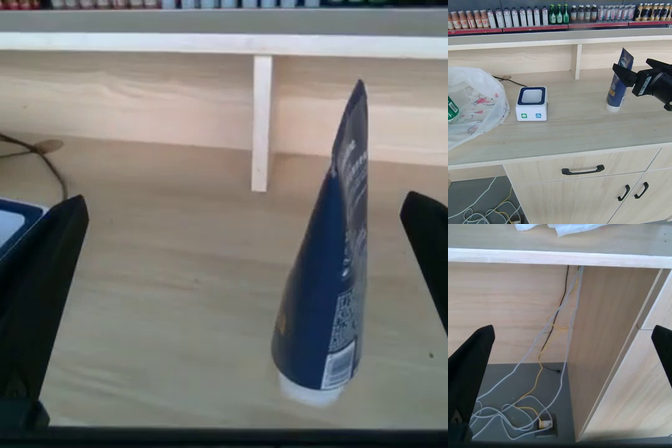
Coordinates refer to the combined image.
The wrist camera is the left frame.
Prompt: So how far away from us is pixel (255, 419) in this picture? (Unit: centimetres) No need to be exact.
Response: approx. 28 centimetres

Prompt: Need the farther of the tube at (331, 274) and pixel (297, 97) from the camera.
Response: pixel (297, 97)

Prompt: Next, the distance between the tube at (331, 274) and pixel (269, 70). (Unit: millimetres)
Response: approx. 287 millimetres

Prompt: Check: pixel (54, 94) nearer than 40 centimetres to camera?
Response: nope

